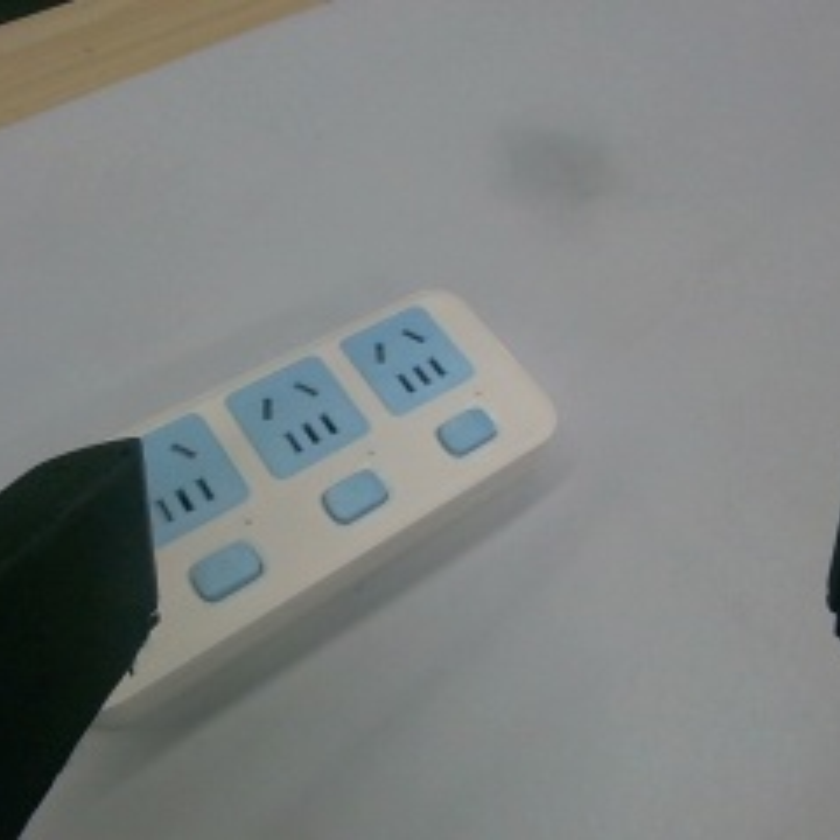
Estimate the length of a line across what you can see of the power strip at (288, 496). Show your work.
Real size ≈ 7.1 cm
Endpoints: (222, 390), (344, 586)
Apparent size = √((344 - 222)² + (586 - 390)²) = 231 px
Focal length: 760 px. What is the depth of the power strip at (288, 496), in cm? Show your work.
Depth = focal length · real size / apparent size = 760 · 7.1 / 231 = 23.4 cm
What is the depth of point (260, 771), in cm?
21.2
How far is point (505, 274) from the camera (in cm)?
31.7
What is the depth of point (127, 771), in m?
0.208
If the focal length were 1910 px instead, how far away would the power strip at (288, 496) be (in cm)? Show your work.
Depth = focal length · real size / apparent size = 1910 · 7.1 / 231 = 58.7 cm
